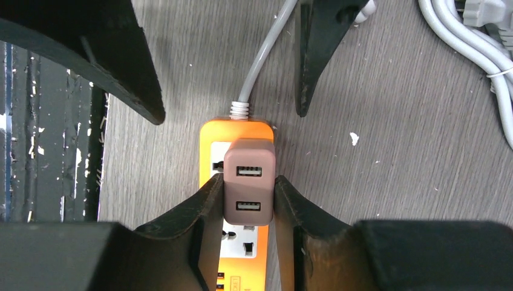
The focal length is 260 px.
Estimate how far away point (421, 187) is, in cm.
21.1
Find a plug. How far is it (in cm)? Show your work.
Pixel: (250, 157)
Edges: (224, 181), (274, 183)
Apparent size = sqrt((274 - 224)^2 + (183 - 181)^2) = 50 px
Physical size ≈ 2.5 cm
Depth = focal length * physical size / apparent size = 260 * 2.5 / 50 = 13.0 cm
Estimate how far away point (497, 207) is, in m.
0.214
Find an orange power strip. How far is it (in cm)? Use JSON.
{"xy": [241, 275], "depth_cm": 18.8}
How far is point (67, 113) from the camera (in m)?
0.197
